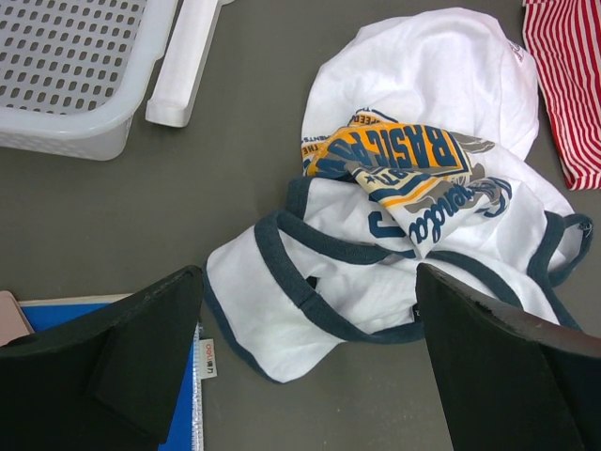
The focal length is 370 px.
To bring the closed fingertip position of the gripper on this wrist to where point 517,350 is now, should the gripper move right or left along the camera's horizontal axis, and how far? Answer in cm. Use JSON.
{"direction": "right", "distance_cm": 4.3}

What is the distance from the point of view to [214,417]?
9.79 inches

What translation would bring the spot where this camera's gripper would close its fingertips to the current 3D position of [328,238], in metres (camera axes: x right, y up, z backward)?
(0.015, 0.011, -0.104)

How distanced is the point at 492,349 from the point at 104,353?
89 mm

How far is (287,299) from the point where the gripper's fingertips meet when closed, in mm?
85

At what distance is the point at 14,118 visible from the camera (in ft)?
0.592

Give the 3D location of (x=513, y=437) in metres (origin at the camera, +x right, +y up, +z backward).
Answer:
(0.045, -0.046, -0.079)

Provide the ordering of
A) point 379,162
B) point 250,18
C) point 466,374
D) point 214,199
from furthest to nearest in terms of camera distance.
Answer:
point 250,18
point 214,199
point 379,162
point 466,374

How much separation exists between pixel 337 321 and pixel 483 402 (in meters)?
0.150

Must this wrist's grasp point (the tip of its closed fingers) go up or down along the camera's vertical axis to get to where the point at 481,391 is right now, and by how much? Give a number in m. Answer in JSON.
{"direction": "down", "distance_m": 0.023}

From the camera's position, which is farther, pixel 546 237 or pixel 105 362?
pixel 546 237

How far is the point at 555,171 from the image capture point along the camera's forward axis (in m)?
0.384

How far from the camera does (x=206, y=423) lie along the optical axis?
24.7 centimetres

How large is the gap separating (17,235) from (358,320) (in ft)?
0.817

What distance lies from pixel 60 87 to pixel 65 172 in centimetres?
7.5

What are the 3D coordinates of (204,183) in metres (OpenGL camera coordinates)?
(-0.083, 0.035, -0.300)

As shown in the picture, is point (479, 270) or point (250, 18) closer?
point (479, 270)

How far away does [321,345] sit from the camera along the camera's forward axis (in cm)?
25.1

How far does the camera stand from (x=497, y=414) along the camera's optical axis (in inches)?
3.31

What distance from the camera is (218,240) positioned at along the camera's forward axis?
0.945ft

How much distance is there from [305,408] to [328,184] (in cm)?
16.1

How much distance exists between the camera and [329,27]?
383 mm

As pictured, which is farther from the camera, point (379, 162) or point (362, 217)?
point (379, 162)

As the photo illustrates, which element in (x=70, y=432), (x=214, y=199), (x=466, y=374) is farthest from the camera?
(x=214, y=199)

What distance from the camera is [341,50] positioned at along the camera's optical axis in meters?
0.376

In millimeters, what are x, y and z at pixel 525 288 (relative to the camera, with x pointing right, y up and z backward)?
(172, -49, -284)
